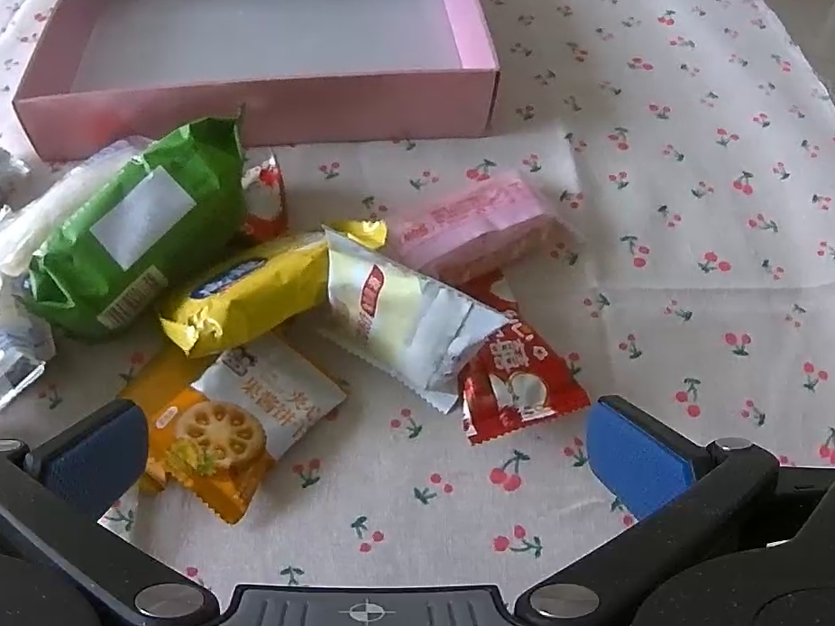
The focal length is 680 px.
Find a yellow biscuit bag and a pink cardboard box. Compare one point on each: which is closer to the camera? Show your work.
Yellow biscuit bag: pixel (264, 394), depth: about 24.5 cm
Pink cardboard box: pixel (324, 24), depth: about 41.3 cm
Compare the depths: 24.5 < 41.3
Closer: yellow biscuit bag
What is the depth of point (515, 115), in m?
0.36
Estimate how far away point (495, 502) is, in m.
0.23
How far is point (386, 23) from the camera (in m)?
0.41
